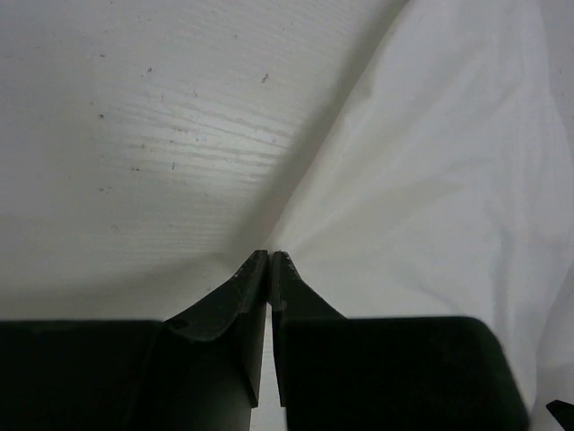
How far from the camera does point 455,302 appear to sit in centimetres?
26.8

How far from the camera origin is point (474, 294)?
0.921ft

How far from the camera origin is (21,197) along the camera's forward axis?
130 millimetres

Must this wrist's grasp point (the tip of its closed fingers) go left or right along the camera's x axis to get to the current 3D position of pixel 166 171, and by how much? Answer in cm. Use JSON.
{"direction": "left", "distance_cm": 4.6}

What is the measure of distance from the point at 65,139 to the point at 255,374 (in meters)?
0.113

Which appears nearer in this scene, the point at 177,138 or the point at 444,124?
the point at 177,138

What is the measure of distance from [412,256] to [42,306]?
0.690 ft

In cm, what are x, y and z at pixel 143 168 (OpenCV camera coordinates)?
(-5.9, -2.2, 15.0)

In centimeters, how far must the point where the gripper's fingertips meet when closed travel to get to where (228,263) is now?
3.2

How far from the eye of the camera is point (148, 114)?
0.149 metres

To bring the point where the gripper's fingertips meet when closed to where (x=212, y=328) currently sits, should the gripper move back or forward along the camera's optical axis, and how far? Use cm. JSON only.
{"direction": "back", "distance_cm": 7.9}

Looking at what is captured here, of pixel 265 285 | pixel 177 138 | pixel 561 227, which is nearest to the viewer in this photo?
pixel 265 285

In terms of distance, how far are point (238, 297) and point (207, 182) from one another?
3.33 inches

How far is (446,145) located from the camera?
24.5 cm

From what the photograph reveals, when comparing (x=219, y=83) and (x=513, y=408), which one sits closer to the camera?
(x=513, y=408)

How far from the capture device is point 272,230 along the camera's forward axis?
0.604 feet

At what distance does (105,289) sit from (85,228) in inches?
1.06

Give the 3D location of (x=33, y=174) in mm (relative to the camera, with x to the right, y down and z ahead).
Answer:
(-94, -17, 131)

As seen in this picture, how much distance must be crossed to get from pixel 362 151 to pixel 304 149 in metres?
0.040

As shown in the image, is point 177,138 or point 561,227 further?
point 561,227

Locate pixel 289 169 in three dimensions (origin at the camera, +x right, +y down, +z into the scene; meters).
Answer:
(0.005, -0.027, 0.186)

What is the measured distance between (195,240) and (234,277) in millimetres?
61

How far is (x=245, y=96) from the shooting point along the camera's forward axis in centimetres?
17.0

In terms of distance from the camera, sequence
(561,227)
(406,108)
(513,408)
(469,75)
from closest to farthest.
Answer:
(513,408) → (406,108) → (469,75) → (561,227)

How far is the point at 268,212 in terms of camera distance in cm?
18.2

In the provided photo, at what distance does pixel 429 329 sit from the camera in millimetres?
33

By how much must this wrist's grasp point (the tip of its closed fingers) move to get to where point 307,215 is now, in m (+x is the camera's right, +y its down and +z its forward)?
(0.019, -0.020, 0.041)
